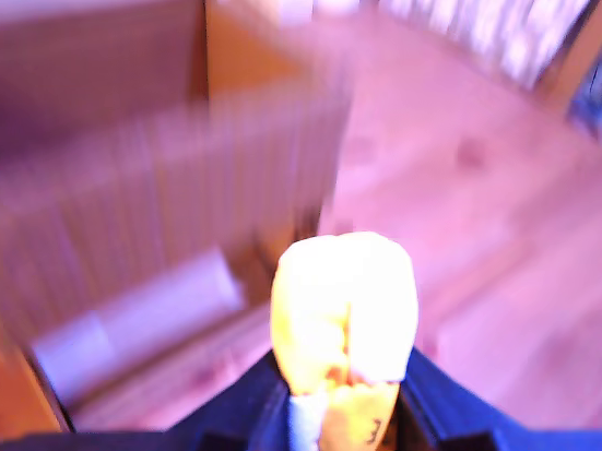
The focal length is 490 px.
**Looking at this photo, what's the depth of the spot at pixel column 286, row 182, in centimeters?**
22 centimeters

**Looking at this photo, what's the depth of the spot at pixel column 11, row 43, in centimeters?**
21 centimeters

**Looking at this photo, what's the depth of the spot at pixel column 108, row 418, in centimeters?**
26 centimeters

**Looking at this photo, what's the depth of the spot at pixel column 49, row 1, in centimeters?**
21 centimeters

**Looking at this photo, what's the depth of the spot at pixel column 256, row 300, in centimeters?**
31 centimeters

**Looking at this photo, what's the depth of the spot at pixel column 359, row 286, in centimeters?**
9 centimeters

